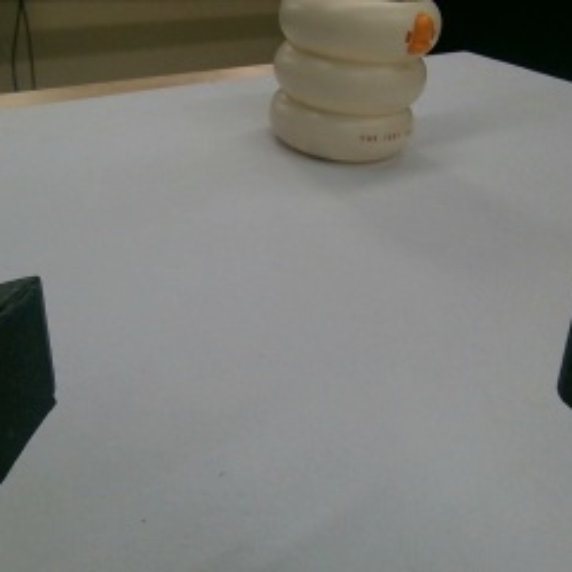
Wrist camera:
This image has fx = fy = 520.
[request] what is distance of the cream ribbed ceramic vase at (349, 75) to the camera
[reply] 31.5 centimetres
